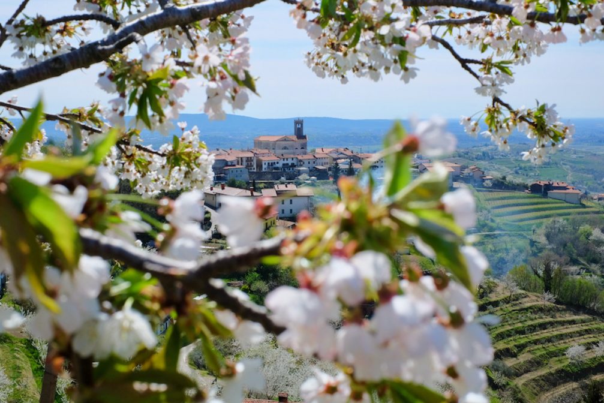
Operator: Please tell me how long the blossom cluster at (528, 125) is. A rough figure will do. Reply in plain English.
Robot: I'd guess 0.2 m.
